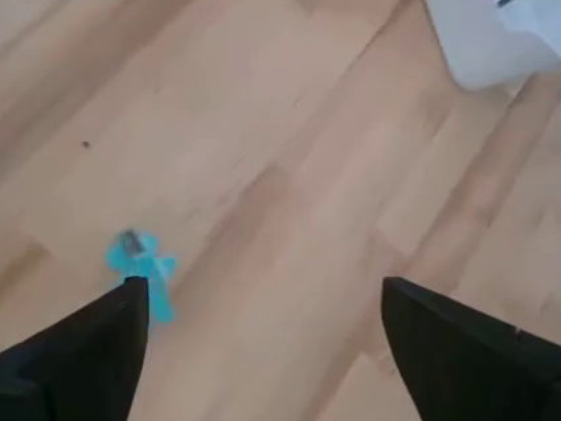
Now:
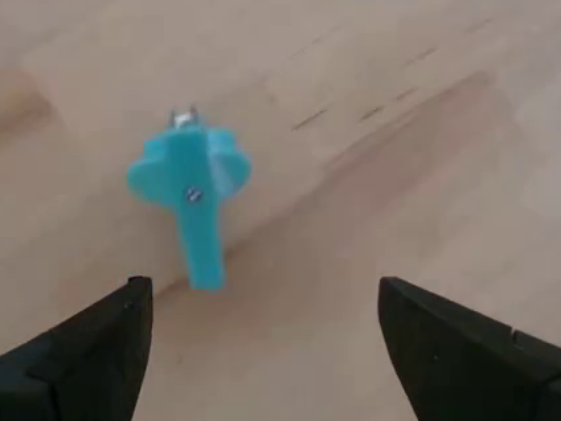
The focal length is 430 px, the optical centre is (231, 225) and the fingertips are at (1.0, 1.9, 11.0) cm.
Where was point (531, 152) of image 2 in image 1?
[307, 200]
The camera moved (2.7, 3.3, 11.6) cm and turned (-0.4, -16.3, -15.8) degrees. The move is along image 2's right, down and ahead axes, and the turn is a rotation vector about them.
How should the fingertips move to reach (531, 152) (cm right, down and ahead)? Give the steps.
Same point in image 1: (307, 200)
Lens distortion: small
Corrected for the turn = (307, 200) rotated by (0.4, 16.3, 15.8) degrees = (447, 236)
Shift in x = 447 - 531 = -84 px
Pixels from centre = 447 - 231 = 216 px
Depth = (focal length * move right - pixels from centre * move ahead) / shift = (430 * 2.7 - 216 * 11.6) / (-84) = (1161 - 2505.6) / (-84) = -1344.6 / (-84) = 16.0 cm
Right of the camera ~ 11.3 cm
Down from the camera ~ -2.7 cm
From the fingertips = (right, down, depth) - fingertips = (11.3, -2.7, 16.0) - (1.0, 1.9, 11.0) = (10.3, -4.6, 5.0) cm
Between the fingers? no
